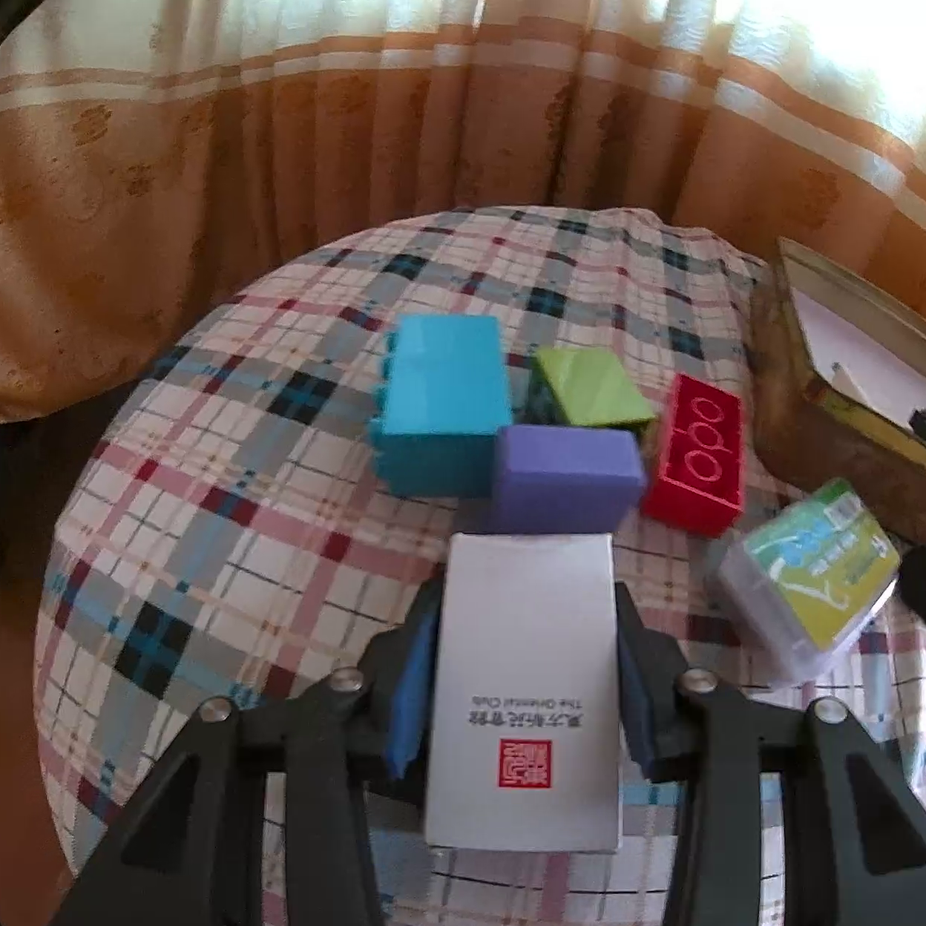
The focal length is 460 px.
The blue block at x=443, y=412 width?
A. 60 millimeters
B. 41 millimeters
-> B
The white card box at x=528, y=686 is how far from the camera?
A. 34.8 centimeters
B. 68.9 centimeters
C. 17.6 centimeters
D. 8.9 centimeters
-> D
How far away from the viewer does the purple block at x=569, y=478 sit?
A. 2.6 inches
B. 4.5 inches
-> B
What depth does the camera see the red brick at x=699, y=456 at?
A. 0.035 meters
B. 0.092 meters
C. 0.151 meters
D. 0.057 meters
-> C
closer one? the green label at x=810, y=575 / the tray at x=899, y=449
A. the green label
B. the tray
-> A
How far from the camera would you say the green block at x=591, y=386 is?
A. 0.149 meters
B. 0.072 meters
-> A
